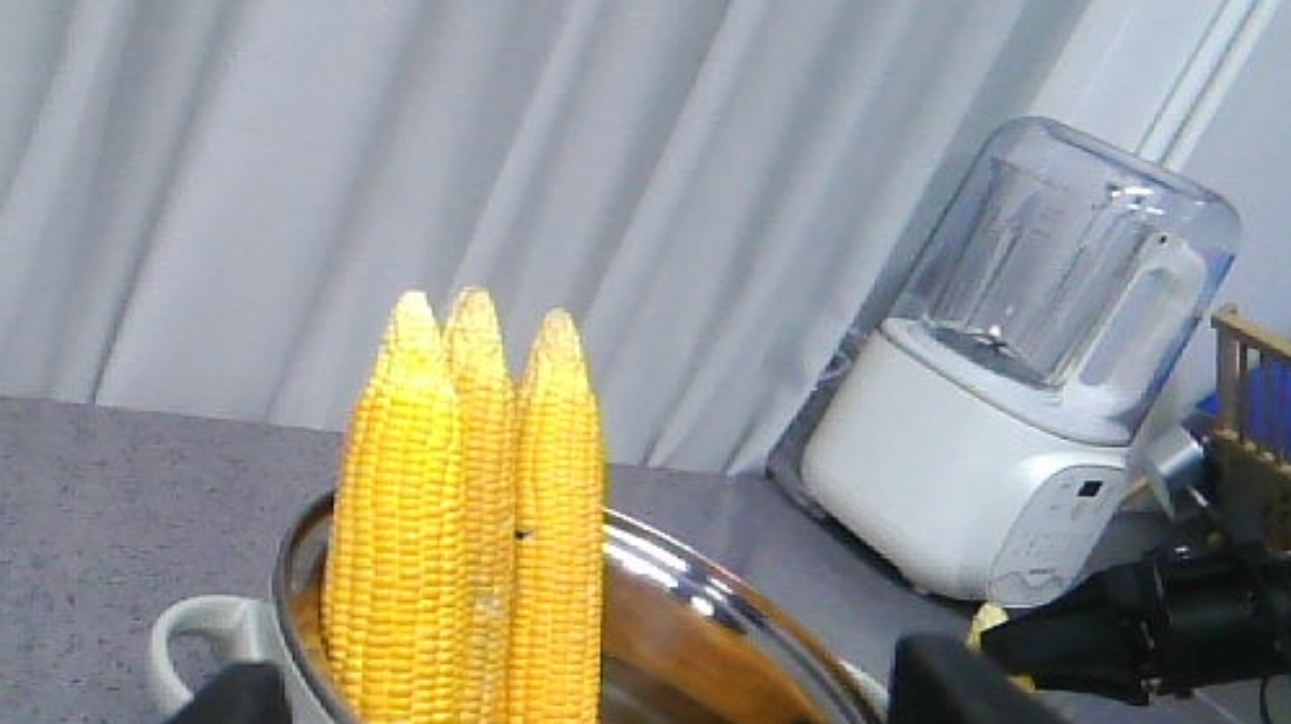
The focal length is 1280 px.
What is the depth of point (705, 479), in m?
1.057
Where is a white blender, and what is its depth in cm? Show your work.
Position in the image: (968, 446)
Opposite edges: (906, 578), (1135, 158)
Apparent size = sqrt((1135 - 906)^2 + (578 - 158)^2) = 478 px
Real size ≈ 35.9 cm
Distance from the camera = focal length * real size / apparent size = 1280 * 35.9 / 478 = 96.1 cm
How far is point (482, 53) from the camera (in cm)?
78.0
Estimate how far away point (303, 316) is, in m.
0.786
